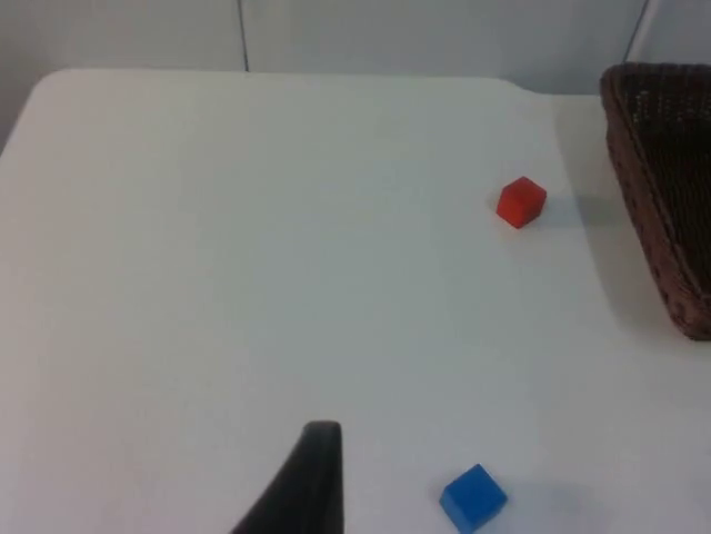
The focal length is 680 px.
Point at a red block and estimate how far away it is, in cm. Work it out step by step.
Location: (519, 203)
Opposite edges: (507, 221), (534, 182)
Size in the image = √((534 − 507)² + (221 − 182)²) = 47 px
Physical size ≈ 4.0 cm
Distance from the camera = focal length × physical size ÷ size in the image = 680 × 4.0 ÷ 47 = 57.9 cm
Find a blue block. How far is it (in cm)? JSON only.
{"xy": [472, 497], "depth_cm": 42.3}
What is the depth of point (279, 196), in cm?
60.6
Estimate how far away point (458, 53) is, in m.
0.70
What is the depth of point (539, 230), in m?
0.59
